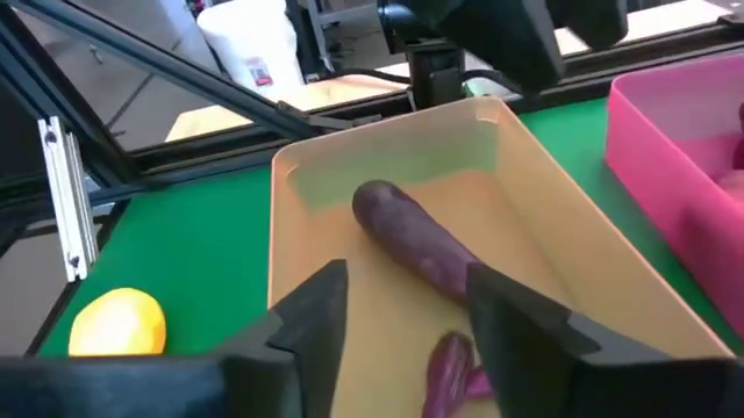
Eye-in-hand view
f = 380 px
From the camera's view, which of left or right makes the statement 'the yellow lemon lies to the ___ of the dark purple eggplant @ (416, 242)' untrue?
right
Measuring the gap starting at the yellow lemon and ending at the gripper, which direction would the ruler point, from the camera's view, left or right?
right
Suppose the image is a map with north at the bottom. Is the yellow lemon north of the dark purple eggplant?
yes
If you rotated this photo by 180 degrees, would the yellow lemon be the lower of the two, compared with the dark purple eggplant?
no
